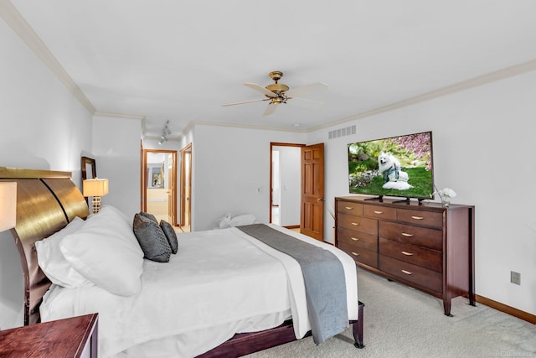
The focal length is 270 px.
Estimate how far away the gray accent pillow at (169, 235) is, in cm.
252.3
